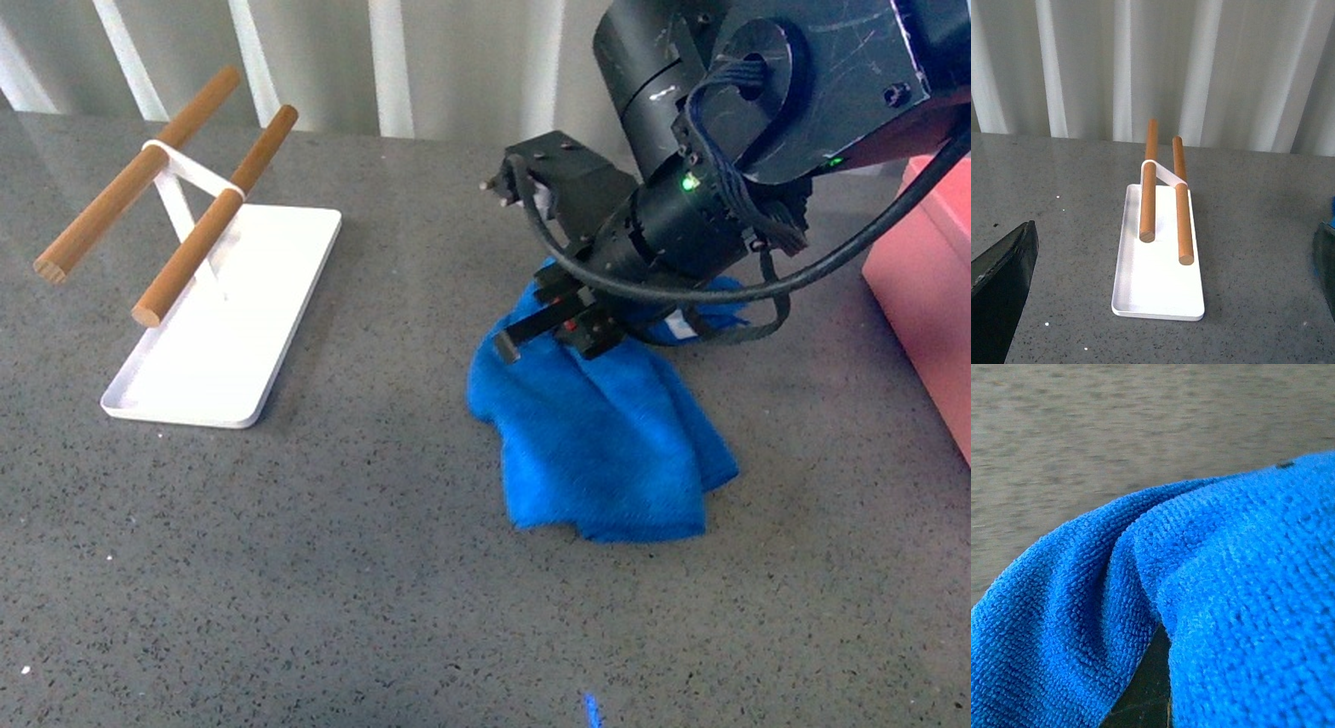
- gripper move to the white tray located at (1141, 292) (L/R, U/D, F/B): left: 0.01 meters, down: 0.27 meters and forward: 0.20 meters
